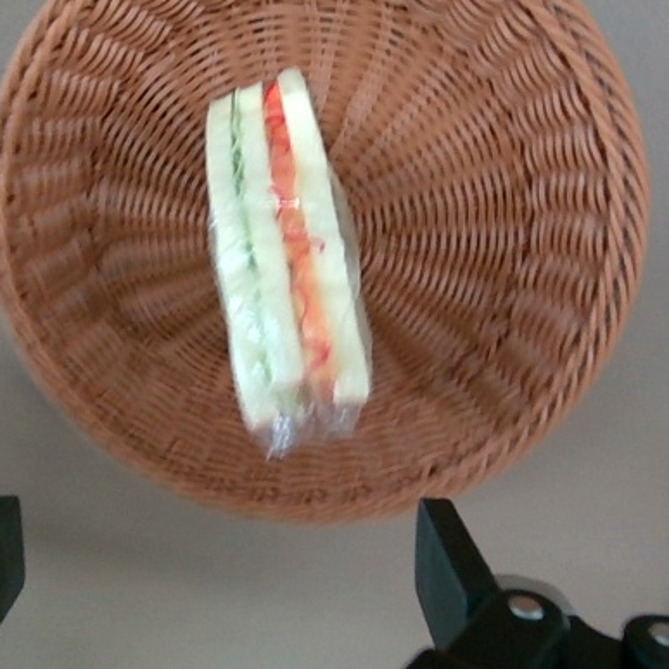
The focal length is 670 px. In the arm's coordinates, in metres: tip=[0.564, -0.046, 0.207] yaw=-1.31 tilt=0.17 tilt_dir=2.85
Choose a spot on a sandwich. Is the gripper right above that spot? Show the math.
Sandwich: at (287, 258)
Where the gripper would land: (260, 365)
Gap right in the image ≈ 0.008 m
Gap up in the image ≈ 0.033 m
Image right, in the arm's axes = (cos(yaw), sin(yaw)) = (cos(-1.31), sin(-1.31)) = (0.258, -0.966)
Image up, in the arm's axes = (-sin(yaw), cos(yaw)) = (0.966, 0.258)
Move = gap right × image right + gap up × image up = 0.008 × (0.258, -0.966) + 0.033 × (0.966, 0.258) = (0.034, 0.001) m
Target = tip + move = (0.564, -0.046) + (0.034, 0.001) = (0.598, -0.045) m
Length of the move = √(0.034² + 0.001²) = 0.034 m
Lined up (within 0.02 m)? 0.034 ≥ 0.02, so no
